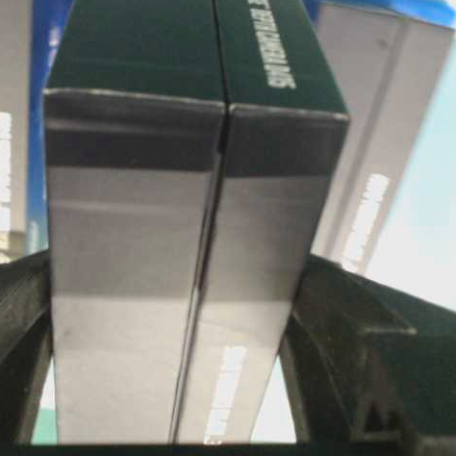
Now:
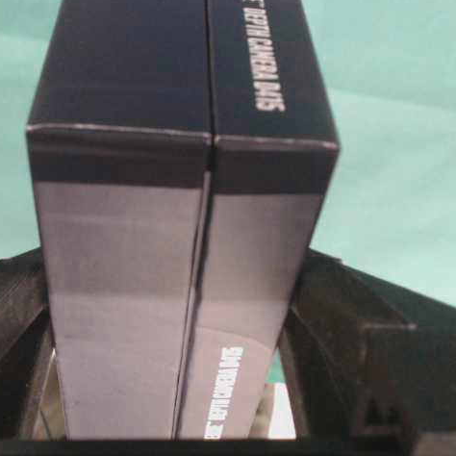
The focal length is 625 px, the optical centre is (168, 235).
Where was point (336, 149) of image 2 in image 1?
moved
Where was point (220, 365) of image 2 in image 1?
moved
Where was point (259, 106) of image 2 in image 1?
moved
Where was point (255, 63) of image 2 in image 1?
moved
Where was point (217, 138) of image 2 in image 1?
moved
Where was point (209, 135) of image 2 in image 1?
moved
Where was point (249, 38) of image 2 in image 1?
moved
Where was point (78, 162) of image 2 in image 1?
moved
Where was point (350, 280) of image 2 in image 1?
on the gripper
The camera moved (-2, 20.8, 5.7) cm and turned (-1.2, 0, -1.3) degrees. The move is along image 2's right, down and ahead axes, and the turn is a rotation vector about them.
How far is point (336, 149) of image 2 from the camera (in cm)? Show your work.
In image 1: it moved, so can't triangulate
Depth by eye ≈ 9.3 cm
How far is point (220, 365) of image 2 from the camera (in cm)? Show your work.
In image 1: it moved, so can't triangulate
Depth by eye ≈ 13.8 cm
